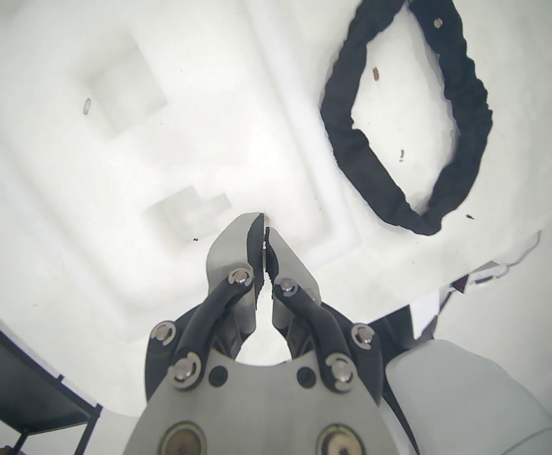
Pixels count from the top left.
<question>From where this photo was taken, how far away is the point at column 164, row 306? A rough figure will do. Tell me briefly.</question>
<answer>Estimated at 226 millimeters.</answer>
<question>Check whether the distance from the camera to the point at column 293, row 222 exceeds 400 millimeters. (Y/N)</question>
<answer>N</answer>
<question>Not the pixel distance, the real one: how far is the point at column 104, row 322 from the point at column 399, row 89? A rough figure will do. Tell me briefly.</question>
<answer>Straight line: 389 millimeters.</answer>
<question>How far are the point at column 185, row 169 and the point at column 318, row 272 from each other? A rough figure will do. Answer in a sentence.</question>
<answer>It comes to 180 millimeters.</answer>
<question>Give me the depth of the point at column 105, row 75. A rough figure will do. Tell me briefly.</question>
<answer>149 millimeters.</answer>
